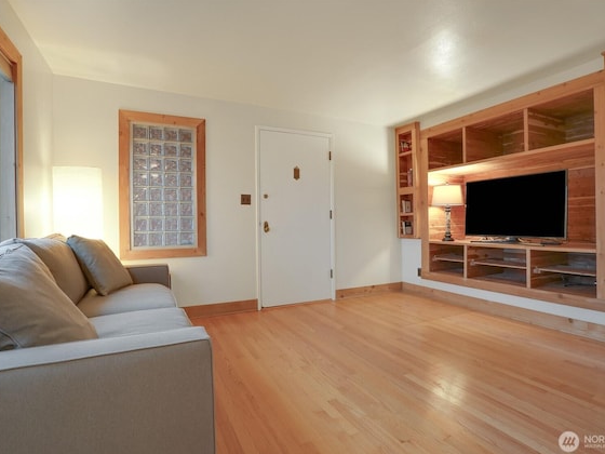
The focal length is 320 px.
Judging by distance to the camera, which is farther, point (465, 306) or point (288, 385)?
point (465, 306)

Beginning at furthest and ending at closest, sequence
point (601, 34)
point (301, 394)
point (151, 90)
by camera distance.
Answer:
point (151, 90), point (601, 34), point (301, 394)

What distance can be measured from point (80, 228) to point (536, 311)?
3.91 metres

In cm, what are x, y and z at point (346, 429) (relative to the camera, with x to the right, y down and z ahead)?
(20, 91, 144)

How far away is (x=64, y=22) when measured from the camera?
2.08 m

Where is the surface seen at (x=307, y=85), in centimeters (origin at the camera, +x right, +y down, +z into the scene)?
(5, -132, 300)

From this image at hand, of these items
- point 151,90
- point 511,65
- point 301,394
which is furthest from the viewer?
point 151,90

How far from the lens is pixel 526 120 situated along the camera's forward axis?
2920 mm

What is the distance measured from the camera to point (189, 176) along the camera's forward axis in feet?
10.7

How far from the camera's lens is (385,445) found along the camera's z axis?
133 centimetres

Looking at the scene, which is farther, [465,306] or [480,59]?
[465,306]

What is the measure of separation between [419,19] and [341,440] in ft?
7.86

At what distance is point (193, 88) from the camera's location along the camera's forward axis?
10.0 ft

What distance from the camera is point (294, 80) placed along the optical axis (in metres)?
2.89

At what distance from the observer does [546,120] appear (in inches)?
121

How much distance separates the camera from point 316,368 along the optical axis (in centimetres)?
206

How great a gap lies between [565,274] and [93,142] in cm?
449

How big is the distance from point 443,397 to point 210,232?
2.50 m

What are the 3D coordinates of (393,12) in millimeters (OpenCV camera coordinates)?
(562, -1315, 1950)

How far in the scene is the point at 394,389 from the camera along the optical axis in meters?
1.77

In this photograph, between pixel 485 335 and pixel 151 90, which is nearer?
pixel 485 335

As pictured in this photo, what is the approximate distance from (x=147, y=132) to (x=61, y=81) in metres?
0.74

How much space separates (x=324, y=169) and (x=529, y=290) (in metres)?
2.44
